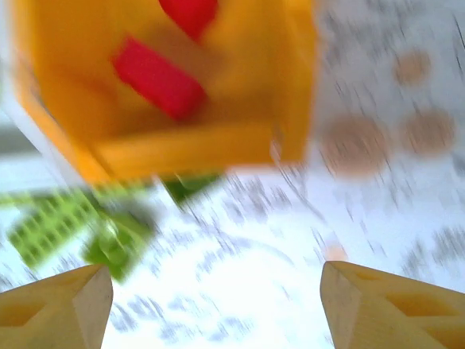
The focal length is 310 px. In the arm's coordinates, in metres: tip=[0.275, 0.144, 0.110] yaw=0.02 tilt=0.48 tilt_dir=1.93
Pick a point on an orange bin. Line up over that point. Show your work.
Orange bin: at (195, 151)
Spot straight below the gripper: (243, 218)
Offset right in the image: about -0.019 m
Offset up in the image: about 0.040 m
Image right, in the arm's axes = (cos(yaw), sin(yaw)) = (cos(0.02), sin(0.02)) = (1.000, 0.020)
Image up, in the arm's axes = (-sin(yaw), cos(yaw)) = (-0.020, 1.000)
Move = offset right * image right + offset up * image up = -0.019 * (1.000, 0.020) + 0.040 * (-0.020, 1.000) = (-0.020, 0.040) m
Target = tip + move = (0.275, 0.144) + (-0.020, 0.040) = (0.255, 0.184) m
Distance to move = sqrt((-0.020)^2 + 0.040^2) = 0.045 m
Lined up to begin with (within 0.02 m)? 0.045 >= 0.02, so no
